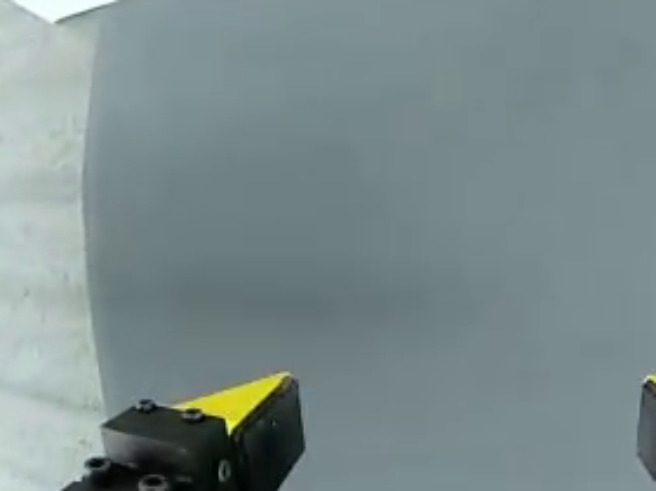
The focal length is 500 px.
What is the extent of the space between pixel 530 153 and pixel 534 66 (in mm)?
53

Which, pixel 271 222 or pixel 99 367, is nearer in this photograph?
pixel 271 222

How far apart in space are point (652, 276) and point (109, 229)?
34.8 centimetres

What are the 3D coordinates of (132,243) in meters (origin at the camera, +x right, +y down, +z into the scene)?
(-0.132, 0.000, 0.317)

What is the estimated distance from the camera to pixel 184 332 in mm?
308

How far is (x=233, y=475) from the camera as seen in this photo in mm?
87

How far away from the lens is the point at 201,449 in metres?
0.078

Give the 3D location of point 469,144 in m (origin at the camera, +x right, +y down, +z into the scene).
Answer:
(0.078, -0.057, 0.268)

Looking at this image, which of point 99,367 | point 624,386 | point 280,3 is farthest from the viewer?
point 99,367

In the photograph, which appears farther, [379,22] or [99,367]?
[99,367]

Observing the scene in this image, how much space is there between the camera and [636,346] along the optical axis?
0.807 ft

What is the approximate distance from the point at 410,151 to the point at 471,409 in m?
0.153

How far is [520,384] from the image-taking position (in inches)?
10.31

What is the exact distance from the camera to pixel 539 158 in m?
0.258

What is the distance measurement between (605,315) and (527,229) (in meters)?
0.069

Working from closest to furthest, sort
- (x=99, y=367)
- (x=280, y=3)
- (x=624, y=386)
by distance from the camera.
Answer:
1. (x=624, y=386)
2. (x=280, y=3)
3. (x=99, y=367)

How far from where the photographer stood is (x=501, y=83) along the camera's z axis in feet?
0.862

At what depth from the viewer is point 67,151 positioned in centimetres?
33.2

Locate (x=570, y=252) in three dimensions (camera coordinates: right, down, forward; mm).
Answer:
(134, 5, 255)

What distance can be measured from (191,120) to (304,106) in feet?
0.251

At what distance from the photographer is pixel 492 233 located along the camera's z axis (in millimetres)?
265

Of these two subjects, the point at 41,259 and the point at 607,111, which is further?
the point at 41,259

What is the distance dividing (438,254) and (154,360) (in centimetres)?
19.9
